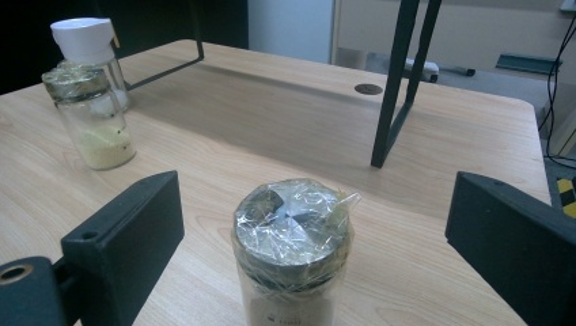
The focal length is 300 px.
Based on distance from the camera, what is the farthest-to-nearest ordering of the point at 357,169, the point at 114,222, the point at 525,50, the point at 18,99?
the point at 525,50, the point at 18,99, the point at 357,169, the point at 114,222

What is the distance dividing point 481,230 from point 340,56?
1.939 m

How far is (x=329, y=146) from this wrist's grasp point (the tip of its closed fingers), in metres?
0.314

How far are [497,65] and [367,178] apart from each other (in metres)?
1.424

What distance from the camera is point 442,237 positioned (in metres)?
0.282

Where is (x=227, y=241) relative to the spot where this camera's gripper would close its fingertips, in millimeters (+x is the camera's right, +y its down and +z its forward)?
(-67, 69, 175)

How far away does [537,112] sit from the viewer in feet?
5.666

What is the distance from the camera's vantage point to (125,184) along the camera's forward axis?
36.2 centimetres

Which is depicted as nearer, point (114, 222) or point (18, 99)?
point (114, 222)

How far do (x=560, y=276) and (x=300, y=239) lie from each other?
6.1cm

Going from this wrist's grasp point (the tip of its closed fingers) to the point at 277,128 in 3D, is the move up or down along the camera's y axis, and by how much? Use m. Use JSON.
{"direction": "up", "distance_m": 0.062}

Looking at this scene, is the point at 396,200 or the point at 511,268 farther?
the point at 396,200

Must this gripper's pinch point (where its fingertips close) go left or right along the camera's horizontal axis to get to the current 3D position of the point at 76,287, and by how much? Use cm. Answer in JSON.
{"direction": "left", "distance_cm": 5.1}

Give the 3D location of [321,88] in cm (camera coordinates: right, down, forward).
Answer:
(6.7, -14.9, 59.2)

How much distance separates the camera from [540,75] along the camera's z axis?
4.265 feet

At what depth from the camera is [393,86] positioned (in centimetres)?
32.5

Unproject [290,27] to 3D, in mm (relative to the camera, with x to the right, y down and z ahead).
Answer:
(14, -852, 1853)

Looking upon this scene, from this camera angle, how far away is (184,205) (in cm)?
32.9

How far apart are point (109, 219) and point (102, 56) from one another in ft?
1.629

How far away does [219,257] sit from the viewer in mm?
272

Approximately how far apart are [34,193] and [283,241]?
1.297 feet

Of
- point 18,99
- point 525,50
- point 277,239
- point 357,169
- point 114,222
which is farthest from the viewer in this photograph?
point 525,50

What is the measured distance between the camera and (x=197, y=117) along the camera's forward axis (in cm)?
50.4

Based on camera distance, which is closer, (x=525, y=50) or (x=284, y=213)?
(x=284, y=213)

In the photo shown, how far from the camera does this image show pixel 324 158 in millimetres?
397

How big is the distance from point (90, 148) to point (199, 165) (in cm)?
13.4

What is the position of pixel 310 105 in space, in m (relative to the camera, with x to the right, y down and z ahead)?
(0.041, -0.105, 0.534)
